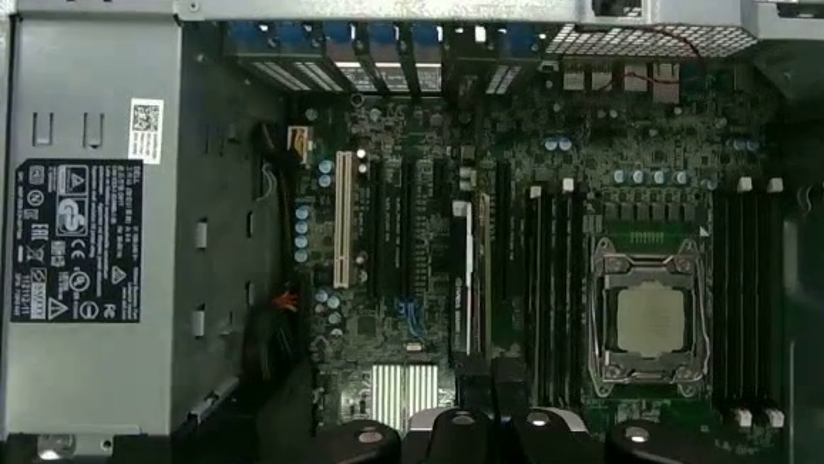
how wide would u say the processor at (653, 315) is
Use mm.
About 44 mm.
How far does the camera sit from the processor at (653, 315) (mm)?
Somewhere near 361 mm.
